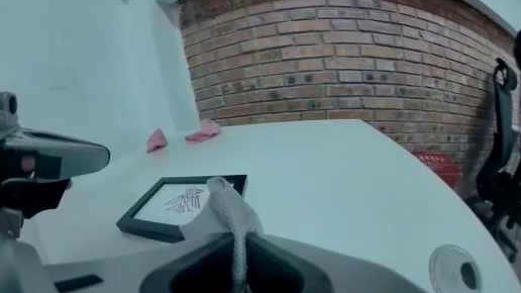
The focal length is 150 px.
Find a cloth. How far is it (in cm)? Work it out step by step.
Location: (210, 128)
Edges: (185, 139), (217, 124)
Size in the image = sqrt((217 - 185)^2 + (139 - 124)^2) = 35 px
Real size ≈ 12.1 cm
Depth = focal length * real size / size in the image = 150 * 12.1 / 35 = 51.9 cm
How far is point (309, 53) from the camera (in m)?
0.55
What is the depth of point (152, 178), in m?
0.28
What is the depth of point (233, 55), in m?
0.63
